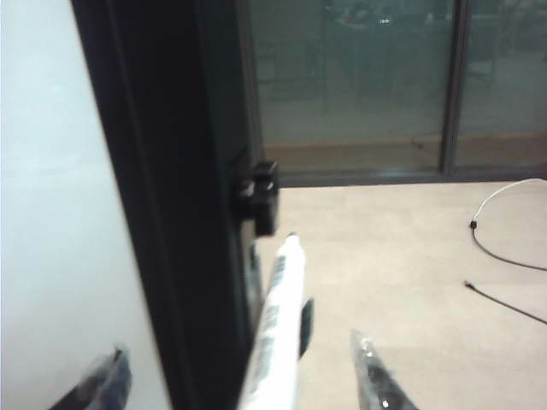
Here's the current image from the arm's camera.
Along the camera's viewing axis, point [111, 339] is 14.5cm out.
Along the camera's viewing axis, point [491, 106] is 200.7cm out.
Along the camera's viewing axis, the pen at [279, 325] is 13.7cm out.
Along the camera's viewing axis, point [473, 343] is 123.1cm out.
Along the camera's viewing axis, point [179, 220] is 10.8cm out.
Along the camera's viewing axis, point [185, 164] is 10.0cm out.
